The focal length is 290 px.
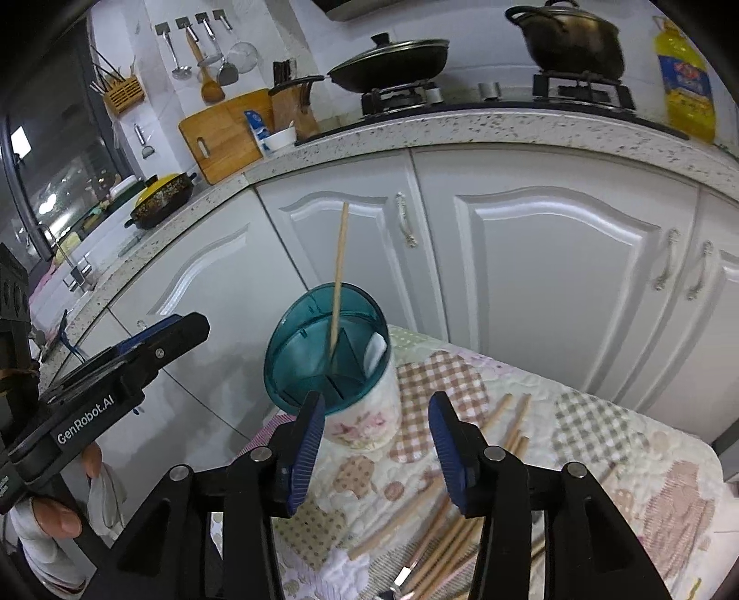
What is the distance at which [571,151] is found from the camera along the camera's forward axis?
233 mm

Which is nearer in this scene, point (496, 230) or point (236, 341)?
point (496, 230)

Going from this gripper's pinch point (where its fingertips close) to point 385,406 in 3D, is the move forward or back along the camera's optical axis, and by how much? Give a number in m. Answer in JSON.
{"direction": "forward", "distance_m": 0.110}

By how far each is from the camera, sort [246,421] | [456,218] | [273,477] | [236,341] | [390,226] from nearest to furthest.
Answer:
[273,477]
[456,218]
[390,226]
[236,341]
[246,421]

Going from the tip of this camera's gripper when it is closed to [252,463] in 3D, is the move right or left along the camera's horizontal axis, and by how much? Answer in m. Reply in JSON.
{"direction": "left", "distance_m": 0.037}

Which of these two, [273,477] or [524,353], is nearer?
[273,477]

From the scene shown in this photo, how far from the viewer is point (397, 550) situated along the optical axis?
20.2cm

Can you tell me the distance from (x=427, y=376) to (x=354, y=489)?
0.16m

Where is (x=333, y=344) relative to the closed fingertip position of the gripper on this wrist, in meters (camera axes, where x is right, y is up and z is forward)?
(-0.039, 0.020, 0.148)

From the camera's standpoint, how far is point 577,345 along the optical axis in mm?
445

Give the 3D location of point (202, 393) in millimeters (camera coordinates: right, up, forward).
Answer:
(-444, -174, 637)

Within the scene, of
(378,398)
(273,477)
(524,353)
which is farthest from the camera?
(524,353)

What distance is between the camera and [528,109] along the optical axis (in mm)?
236

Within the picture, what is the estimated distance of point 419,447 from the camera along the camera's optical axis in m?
0.28

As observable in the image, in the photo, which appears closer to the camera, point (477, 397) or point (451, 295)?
point (477, 397)

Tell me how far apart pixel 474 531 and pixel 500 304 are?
406 millimetres

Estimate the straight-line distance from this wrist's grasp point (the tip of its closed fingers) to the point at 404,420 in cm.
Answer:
19.1

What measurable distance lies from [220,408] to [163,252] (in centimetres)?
44.0

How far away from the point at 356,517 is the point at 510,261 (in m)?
0.42

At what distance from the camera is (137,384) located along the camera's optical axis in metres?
0.09

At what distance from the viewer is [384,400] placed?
233 mm

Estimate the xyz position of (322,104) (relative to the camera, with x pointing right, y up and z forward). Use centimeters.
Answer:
(-19.3, 86.3, 83.9)

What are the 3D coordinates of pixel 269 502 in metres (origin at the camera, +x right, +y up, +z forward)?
(-0.028, -0.048, 0.064)

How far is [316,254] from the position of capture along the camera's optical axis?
706 millimetres

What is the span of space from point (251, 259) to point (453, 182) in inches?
21.11

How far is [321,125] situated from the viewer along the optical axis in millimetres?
852

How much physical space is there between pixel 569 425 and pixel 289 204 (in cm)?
67.8
